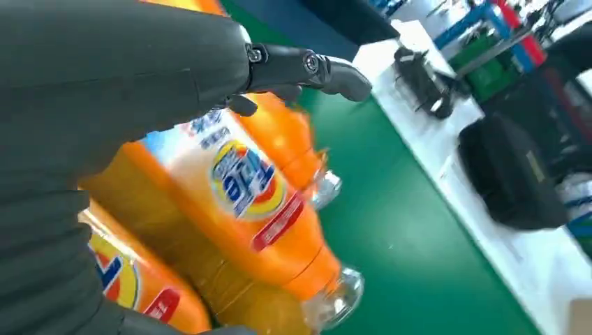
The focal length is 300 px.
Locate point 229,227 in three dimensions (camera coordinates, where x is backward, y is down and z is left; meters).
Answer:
(-0.210, 0.041, 0.049)

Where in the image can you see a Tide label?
(251, 183)

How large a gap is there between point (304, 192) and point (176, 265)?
12.8 centimetres

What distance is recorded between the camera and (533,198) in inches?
24.35

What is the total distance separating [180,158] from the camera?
0.676 ft

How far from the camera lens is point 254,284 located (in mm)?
266

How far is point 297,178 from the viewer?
11.50 inches

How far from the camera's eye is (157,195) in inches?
9.70

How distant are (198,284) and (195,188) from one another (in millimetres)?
86

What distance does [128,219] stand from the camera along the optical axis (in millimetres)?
229

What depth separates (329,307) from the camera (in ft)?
0.80

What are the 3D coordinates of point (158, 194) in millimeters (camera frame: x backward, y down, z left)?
(-247, 21, 117)

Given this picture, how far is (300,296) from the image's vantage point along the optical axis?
0.24m
